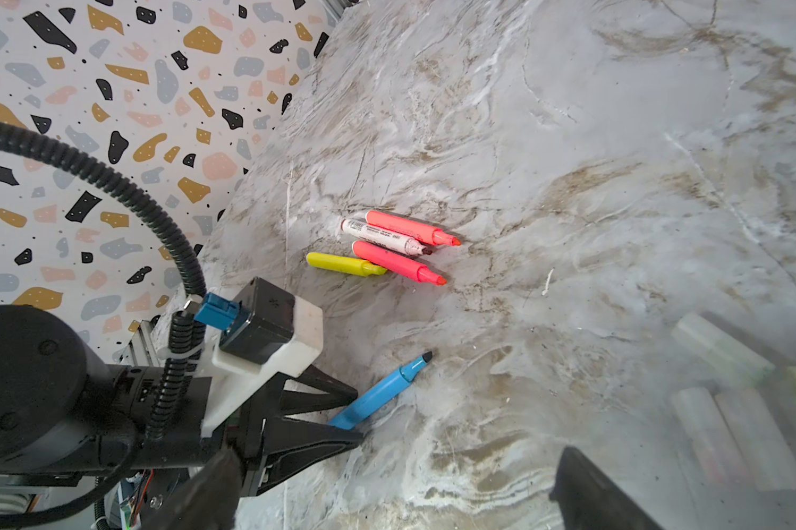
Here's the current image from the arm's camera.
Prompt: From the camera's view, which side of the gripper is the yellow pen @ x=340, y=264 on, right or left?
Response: Left

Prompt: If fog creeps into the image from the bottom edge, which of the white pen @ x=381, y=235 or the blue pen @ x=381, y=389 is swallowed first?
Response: The blue pen

